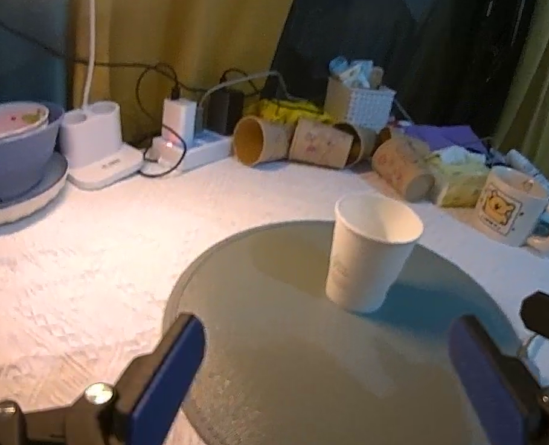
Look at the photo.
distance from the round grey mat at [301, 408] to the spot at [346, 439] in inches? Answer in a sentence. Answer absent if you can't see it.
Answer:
It comes to 1.4 inches.
